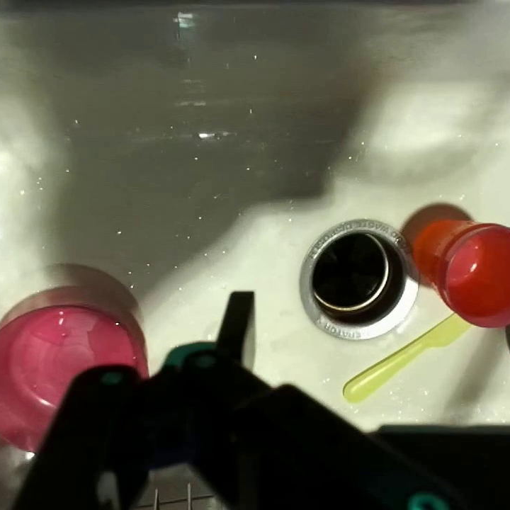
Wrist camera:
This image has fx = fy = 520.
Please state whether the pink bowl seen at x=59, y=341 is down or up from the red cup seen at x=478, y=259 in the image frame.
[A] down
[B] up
[A] down
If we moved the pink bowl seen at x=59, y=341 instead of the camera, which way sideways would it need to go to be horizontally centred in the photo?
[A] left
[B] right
[B] right
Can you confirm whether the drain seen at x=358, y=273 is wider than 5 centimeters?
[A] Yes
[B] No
[A] Yes
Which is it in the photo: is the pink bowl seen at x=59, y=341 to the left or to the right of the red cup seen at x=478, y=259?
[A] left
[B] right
[A] left
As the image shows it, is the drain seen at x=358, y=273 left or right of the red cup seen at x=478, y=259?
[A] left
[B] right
[A] left
